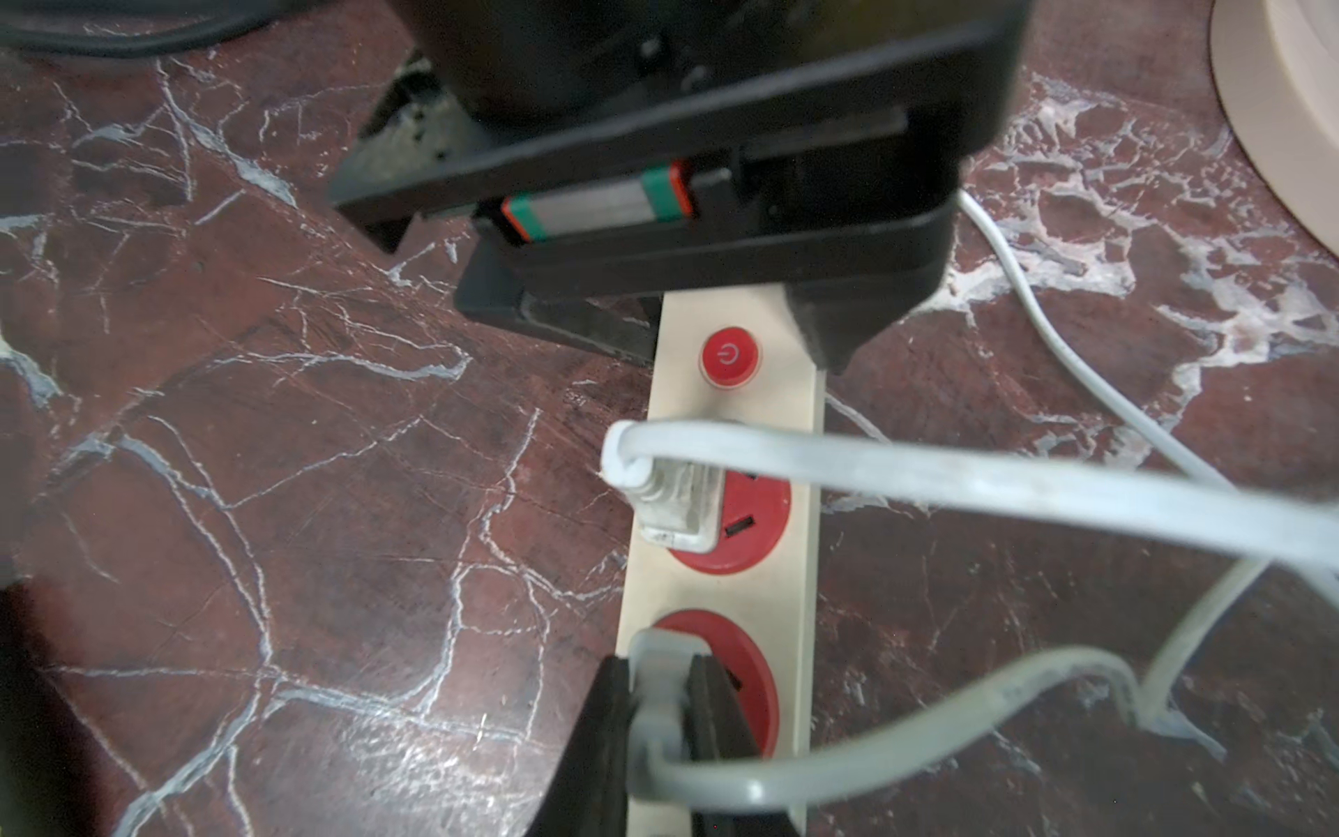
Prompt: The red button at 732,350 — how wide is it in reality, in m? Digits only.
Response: 0.016

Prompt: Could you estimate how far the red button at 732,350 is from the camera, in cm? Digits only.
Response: 12.9

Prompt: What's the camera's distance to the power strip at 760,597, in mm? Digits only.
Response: 109

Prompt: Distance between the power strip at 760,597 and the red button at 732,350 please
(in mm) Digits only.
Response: 59

